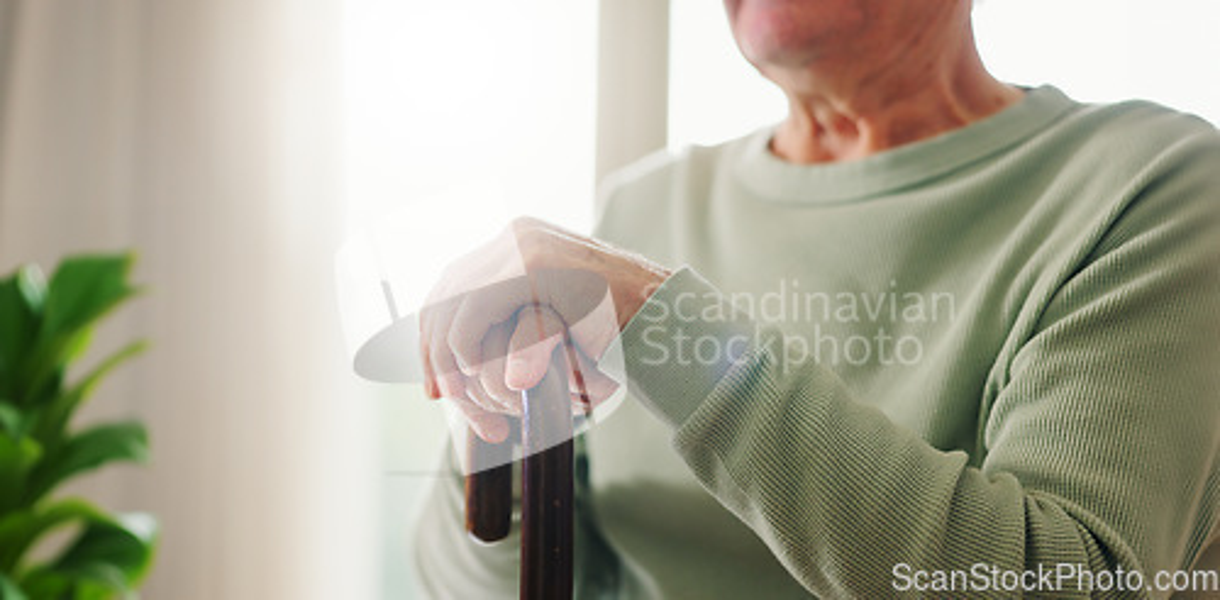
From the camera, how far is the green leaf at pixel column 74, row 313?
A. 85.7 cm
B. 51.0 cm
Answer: A
